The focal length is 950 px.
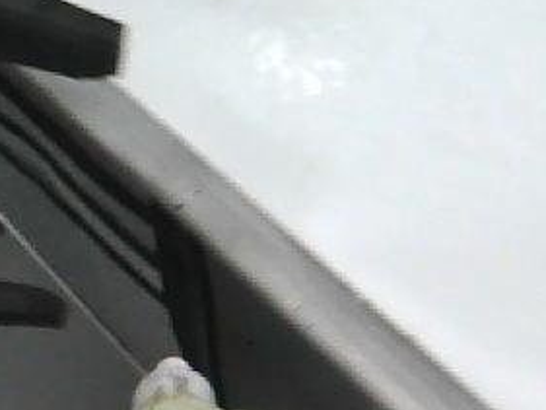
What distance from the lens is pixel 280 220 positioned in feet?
0.930

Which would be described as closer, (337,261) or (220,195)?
(337,261)

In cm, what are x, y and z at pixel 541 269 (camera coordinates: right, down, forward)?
(6.6, 1.6, 24.1)

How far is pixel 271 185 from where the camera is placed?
28.6cm

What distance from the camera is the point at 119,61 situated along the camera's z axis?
19.1 centimetres

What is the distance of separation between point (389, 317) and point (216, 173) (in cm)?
7.3

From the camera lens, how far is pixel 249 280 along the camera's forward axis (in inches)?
11.16

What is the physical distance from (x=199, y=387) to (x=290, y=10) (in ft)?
0.551

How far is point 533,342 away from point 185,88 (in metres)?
0.133

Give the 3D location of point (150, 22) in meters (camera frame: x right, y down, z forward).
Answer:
(-0.040, -0.060, 0.315)

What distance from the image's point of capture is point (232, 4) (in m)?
0.296

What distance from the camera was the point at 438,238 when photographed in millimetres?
256

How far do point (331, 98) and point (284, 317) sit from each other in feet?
0.211

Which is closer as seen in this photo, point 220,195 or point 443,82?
point 443,82

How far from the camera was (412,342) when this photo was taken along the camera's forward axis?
0.257 m

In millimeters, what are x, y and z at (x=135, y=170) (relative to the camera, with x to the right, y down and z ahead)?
(-45, -12, 311)

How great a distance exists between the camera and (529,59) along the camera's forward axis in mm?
246

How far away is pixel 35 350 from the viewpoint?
4.237 feet

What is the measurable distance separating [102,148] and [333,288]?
10.1 centimetres
